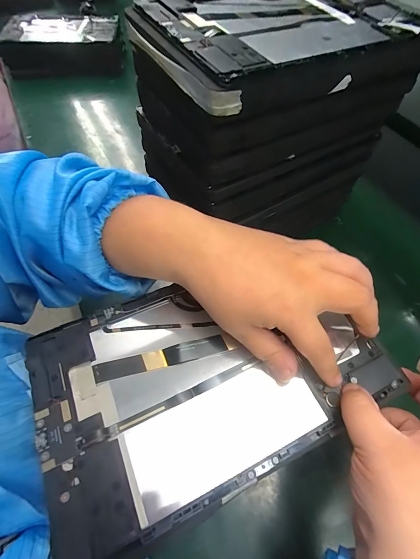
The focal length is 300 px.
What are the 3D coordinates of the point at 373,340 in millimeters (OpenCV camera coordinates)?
(129, 47, 220)

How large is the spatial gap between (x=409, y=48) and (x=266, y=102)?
0.15 m

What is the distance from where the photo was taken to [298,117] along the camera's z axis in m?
0.24

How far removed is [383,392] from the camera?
0.20m

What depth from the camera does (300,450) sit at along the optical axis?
0.19 metres

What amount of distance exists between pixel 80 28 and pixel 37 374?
0.77 meters

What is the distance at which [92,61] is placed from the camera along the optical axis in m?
0.66

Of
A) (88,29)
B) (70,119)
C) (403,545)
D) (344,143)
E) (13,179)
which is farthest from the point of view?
(88,29)

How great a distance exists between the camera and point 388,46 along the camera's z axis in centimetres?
23.2

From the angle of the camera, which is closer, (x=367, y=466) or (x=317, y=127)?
(x=367, y=466)

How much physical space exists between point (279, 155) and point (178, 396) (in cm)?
21.8

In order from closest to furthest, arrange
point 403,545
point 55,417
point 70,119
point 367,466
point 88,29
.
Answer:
point 403,545 → point 367,466 → point 55,417 → point 70,119 → point 88,29

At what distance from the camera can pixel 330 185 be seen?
0.35 meters

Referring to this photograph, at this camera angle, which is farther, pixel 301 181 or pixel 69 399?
pixel 301 181

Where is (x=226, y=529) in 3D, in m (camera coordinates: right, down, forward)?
(0.017, 0.207, 0.246)

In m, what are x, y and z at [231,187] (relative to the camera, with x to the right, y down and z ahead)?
(0.022, -0.082, 0.263)

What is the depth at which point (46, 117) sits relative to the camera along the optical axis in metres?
0.60

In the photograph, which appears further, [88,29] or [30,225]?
[88,29]

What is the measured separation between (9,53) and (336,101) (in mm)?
705

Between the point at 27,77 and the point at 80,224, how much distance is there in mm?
687

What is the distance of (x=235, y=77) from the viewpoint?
0.617 ft

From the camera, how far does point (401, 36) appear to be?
0.24 meters

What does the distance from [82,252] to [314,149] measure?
9.15 inches
